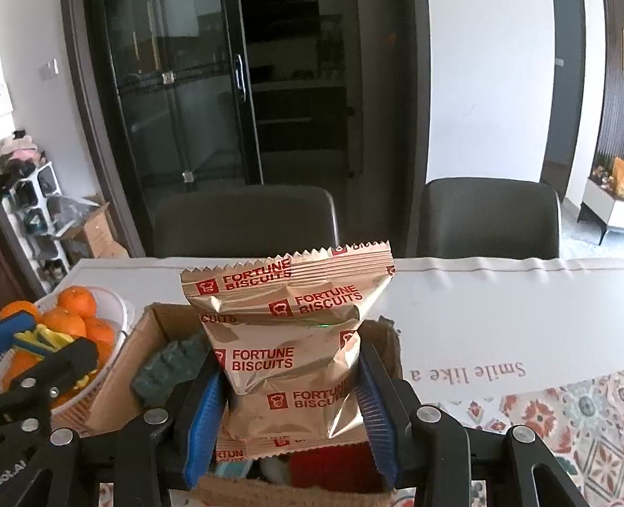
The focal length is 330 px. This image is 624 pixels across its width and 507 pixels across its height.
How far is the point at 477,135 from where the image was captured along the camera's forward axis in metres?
1.212

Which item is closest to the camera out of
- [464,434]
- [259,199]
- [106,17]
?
[464,434]

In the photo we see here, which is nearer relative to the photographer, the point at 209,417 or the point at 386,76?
the point at 209,417

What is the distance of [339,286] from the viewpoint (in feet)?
0.329

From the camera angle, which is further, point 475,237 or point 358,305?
point 475,237

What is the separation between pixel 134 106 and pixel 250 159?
64.4 centimetres

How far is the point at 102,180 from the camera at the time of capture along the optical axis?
1422 mm

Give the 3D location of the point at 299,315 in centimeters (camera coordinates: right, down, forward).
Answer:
(-0.4, 1.8, 9.6)

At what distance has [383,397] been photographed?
0.083 m

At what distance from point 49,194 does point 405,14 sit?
192.2 centimetres

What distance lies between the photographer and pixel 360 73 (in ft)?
4.345

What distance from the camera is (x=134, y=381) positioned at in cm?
25.2

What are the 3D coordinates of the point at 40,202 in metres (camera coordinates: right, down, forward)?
(-1.392, -0.283, 1.278)

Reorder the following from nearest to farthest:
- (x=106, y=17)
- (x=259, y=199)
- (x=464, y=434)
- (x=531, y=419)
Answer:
(x=464, y=434)
(x=531, y=419)
(x=259, y=199)
(x=106, y=17)

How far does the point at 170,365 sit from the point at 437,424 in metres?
0.268

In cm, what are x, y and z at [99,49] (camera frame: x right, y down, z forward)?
(-98.5, -99.3, 111.3)

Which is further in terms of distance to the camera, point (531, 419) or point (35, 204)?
point (35, 204)

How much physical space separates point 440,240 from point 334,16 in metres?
2.797

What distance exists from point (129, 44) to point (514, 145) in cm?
178.5

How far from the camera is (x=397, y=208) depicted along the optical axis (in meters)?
1.663

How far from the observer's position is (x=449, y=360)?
400mm

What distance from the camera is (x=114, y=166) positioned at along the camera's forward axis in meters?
1.451

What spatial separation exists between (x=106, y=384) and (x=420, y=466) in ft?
0.838
